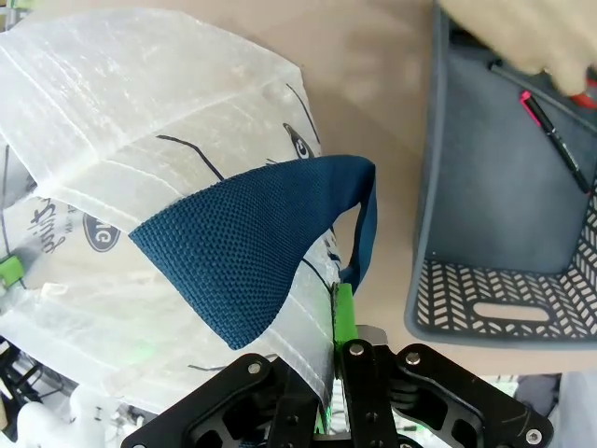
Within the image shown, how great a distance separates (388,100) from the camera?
341 mm

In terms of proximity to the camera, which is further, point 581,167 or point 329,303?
point 581,167

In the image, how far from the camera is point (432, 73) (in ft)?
1.034

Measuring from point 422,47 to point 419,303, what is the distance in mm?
268

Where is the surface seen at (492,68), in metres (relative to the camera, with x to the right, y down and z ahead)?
(0.214, -0.177, 0.290)

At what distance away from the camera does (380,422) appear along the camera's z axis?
0.232 ft

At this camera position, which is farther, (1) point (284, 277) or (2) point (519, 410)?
(1) point (284, 277)

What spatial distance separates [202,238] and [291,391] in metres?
0.048

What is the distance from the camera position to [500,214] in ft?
1.138

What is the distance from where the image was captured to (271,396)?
3.64 inches

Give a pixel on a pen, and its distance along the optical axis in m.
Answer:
[554,140], 0.294 m

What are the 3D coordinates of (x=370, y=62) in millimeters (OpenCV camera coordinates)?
(85, -186, 331)

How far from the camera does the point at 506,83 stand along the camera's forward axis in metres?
0.293

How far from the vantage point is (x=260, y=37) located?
1.180 ft

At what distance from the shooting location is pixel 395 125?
348 mm

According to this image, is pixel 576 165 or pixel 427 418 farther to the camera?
pixel 576 165

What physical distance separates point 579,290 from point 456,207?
216 mm

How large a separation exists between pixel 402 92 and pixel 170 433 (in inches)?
14.27
